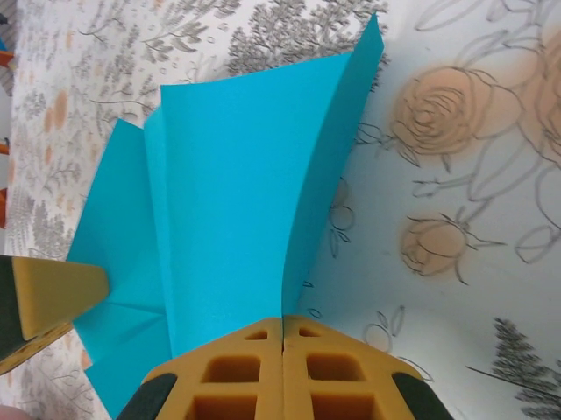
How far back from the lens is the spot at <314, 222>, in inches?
4.6 in
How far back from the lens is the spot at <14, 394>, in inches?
16.6 in
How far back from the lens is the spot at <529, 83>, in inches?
3.4 in
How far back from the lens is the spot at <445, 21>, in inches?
4.0 in
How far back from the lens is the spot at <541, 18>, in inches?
3.4 in
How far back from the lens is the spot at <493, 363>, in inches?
3.5 in
